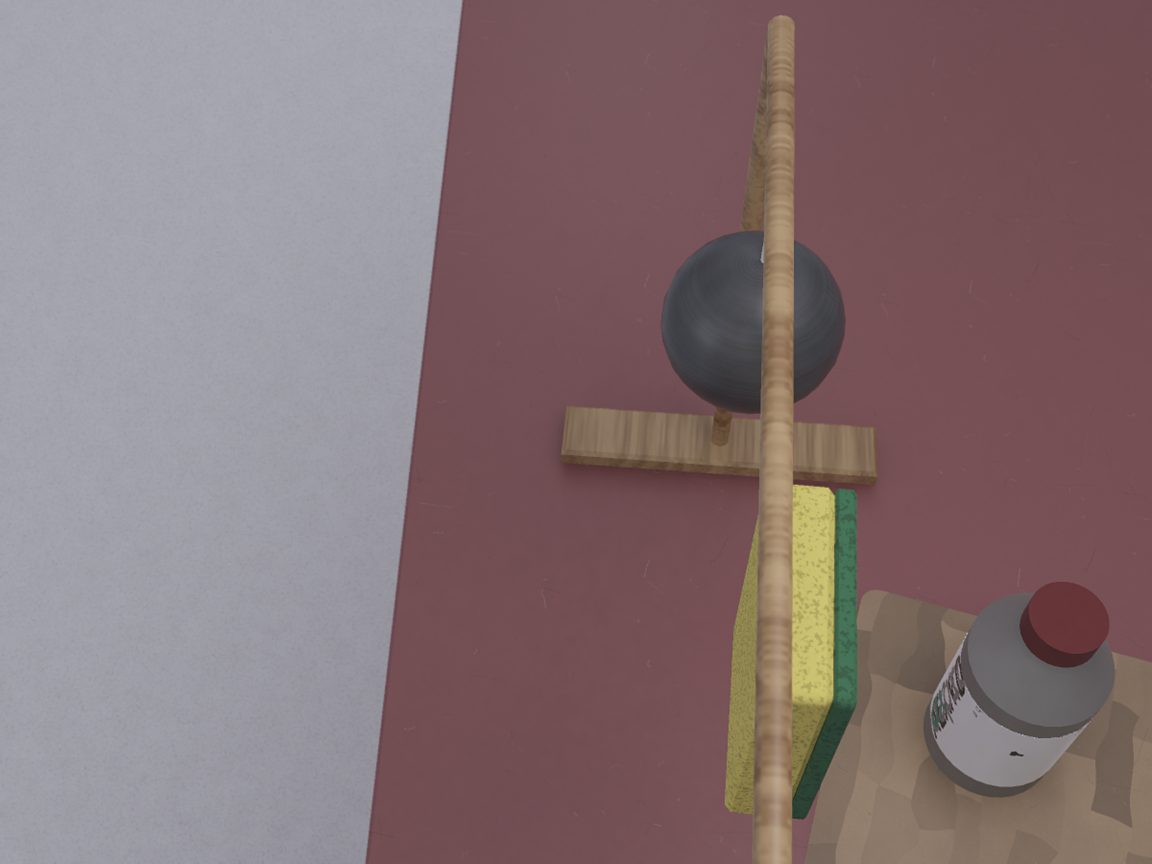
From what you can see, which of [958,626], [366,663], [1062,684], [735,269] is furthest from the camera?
[366,663]

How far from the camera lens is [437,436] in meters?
0.71

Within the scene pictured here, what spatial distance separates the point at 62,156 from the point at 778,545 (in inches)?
69.08

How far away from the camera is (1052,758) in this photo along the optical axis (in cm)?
56.8

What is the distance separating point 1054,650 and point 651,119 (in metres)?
0.45

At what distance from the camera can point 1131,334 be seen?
0.74 metres

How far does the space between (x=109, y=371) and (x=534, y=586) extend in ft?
3.83

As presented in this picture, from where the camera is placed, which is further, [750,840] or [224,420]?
[224,420]

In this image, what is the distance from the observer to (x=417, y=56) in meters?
1.98

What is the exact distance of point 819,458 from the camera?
0.69 m

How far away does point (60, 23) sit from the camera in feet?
6.65

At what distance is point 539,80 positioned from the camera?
855 mm

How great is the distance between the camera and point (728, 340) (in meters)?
0.47

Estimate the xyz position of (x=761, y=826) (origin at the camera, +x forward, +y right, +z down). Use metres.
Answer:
(0.316, 0.043, 0.092)

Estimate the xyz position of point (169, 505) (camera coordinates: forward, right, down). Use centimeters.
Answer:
(157.4, -47.2, 8.5)

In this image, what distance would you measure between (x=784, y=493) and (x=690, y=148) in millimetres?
495

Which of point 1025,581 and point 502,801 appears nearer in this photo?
point 502,801
